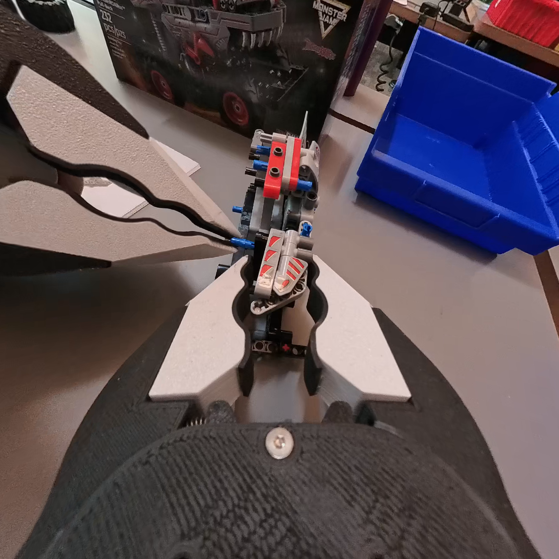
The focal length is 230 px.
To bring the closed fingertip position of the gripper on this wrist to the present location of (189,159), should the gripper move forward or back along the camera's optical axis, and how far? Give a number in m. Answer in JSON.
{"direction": "forward", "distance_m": 0.093}

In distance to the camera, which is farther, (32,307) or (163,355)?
(32,307)

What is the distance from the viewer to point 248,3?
19.6 centimetres

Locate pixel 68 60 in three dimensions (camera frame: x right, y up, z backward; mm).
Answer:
(-78, 81, -87)

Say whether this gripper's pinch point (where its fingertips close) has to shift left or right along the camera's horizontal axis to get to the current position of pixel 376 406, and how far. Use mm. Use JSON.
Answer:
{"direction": "right", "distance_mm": 25}

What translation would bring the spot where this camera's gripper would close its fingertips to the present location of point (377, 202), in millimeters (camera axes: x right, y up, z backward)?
(116, 77, -126)

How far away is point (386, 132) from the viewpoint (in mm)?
370

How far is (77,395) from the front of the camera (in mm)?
130

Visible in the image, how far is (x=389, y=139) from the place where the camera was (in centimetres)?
36.0

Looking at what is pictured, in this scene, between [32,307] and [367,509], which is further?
[32,307]

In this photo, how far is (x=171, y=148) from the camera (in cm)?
25.0

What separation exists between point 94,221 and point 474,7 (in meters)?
1.96

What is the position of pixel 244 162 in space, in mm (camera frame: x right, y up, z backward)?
(-40, 132, -264)

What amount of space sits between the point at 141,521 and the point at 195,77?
0.35m

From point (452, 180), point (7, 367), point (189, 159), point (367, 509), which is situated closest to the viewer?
point (367, 509)

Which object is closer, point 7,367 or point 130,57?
point 7,367

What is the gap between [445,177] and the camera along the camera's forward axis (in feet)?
1.10

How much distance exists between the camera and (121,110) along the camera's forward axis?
9.7cm

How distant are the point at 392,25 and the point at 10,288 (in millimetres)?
1824

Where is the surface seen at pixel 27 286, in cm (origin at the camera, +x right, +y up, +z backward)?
(-16.4, -0.5, -15.2)

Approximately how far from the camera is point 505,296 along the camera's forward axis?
24.2 centimetres

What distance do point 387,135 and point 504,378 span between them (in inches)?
13.87

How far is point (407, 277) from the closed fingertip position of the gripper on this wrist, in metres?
0.14

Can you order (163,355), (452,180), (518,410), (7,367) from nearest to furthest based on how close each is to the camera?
(163,355), (7,367), (518,410), (452,180)

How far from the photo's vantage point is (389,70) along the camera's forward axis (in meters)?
2.21

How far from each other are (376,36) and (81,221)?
48.6cm

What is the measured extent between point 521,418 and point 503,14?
5.344ft
